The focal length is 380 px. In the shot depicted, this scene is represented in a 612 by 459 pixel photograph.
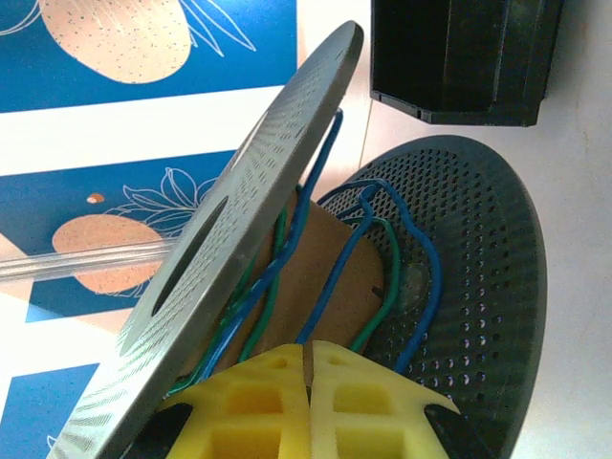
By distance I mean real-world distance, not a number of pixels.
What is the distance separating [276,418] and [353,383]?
0.018 metres

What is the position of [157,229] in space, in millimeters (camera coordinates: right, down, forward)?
(-328, -1, 837)

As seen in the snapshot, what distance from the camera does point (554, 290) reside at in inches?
10.88

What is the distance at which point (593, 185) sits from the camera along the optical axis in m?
0.231

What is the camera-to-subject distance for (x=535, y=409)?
1.037ft

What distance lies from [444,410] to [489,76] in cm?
32.4

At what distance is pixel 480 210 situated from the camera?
0.470ft

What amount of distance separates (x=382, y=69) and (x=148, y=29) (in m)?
0.316

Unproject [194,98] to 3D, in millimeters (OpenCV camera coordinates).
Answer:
(-169, -203, 578)

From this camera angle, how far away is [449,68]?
0.372 meters

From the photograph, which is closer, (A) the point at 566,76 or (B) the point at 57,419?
(A) the point at 566,76

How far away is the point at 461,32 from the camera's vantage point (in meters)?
0.344

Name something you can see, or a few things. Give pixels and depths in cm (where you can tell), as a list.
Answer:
- blue cable (335,277)
- black box (459,57): 35.3 cm

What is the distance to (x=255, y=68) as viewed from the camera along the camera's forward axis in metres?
0.555

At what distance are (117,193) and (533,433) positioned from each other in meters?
0.732

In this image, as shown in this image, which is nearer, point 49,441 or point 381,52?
point 381,52

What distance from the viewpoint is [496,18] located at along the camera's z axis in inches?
11.57

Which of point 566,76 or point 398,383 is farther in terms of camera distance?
point 566,76
